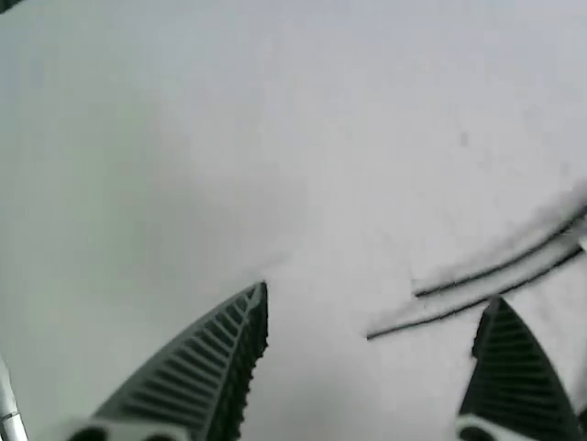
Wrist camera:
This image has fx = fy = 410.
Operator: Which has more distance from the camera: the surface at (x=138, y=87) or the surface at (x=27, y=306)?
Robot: the surface at (x=27, y=306)
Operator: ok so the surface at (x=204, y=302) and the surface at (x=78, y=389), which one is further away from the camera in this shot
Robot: the surface at (x=78, y=389)
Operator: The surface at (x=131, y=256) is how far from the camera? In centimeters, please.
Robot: ~32.5 centimetres
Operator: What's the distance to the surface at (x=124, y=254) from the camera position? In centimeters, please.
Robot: ~32.7 centimetres
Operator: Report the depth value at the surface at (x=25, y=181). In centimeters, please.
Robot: ~36.0 centimetres
